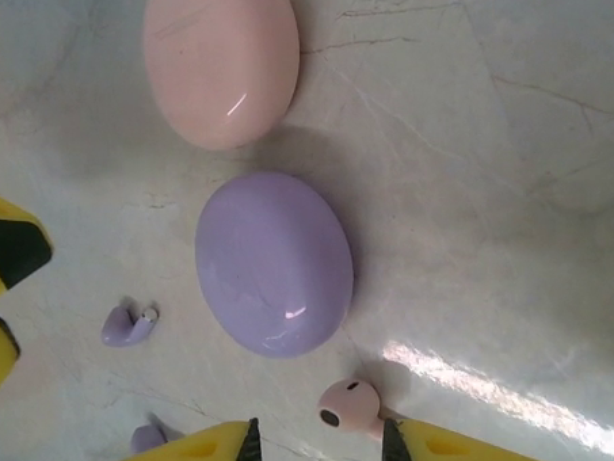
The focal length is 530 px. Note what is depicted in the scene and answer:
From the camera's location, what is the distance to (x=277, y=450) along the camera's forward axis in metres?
0.175

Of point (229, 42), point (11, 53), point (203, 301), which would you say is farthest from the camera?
point (11, 53)

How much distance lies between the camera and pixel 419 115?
0.115m

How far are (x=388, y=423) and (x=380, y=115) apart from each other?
68mm

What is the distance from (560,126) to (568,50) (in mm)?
13

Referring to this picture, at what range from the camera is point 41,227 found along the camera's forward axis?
17.5 centimetres

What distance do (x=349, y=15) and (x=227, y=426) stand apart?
9.2 centimetres

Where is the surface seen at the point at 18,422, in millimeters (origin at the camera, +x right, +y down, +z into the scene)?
(-207, 137, 376)

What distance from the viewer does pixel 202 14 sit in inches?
4.93

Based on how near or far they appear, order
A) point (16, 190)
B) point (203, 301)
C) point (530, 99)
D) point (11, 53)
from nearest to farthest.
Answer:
point (530, 99) → point (203, 301) → point (11, 53) → point (16, 190)

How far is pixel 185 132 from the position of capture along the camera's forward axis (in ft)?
0.467

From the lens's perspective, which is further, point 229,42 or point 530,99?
point 229,42

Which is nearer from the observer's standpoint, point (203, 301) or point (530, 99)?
point (530, 99)

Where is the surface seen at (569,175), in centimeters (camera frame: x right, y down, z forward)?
(4.8, -1.0, 9.7)

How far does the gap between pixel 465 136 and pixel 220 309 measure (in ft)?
0.255

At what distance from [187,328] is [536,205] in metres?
0.136

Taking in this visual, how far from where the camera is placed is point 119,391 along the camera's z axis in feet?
0.815

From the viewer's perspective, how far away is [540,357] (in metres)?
0.108

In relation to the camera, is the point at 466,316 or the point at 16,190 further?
the point at 16,190

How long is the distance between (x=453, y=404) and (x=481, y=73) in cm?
7.4

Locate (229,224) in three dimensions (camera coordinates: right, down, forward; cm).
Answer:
(-1.9, -0.1, 13.5)

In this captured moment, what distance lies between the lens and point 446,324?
121mm

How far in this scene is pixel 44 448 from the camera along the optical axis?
349mm
